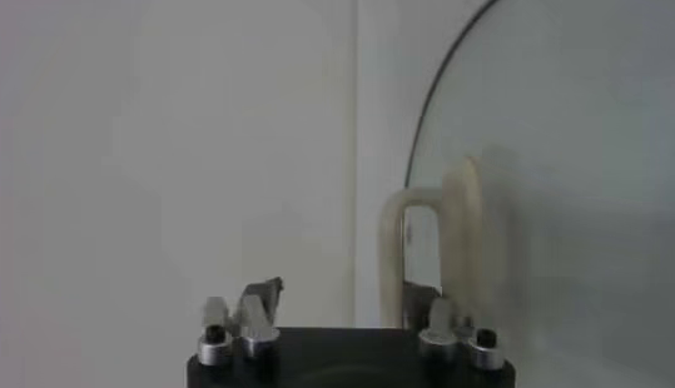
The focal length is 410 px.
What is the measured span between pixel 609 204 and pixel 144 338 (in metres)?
0.51

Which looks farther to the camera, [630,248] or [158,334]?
[158,334]

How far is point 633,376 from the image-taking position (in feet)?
0.52

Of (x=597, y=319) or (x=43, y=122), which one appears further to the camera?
(x=43, y=122)

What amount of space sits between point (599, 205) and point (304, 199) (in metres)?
0.38

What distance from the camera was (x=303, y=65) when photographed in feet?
1.67

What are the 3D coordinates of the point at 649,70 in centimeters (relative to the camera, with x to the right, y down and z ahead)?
(11.0, -4.4, 14.7)

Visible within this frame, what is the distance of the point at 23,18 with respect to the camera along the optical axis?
0.45 meters

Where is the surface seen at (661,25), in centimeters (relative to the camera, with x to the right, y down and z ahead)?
(11.1, -5.8, 14.3)

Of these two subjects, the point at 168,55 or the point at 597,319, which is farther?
the point at 168,55

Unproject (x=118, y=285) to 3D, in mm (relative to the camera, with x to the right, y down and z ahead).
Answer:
(-264, 110, 486)

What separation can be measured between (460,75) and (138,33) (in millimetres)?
392

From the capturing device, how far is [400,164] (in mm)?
375

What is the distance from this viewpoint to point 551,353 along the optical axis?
197 millimetres

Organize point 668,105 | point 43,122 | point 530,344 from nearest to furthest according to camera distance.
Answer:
point 668,105 < point 530,344 < point 43,122

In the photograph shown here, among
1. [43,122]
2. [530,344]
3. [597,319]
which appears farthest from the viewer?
[43,122]

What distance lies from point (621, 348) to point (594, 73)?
10.9 cm

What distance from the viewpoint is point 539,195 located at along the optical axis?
202 mm

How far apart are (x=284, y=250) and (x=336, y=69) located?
0.778ft

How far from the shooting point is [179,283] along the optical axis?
498 millimetres

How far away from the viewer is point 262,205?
511 mm

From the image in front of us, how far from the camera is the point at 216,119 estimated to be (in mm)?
496

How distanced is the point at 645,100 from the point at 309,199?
399 millimetres
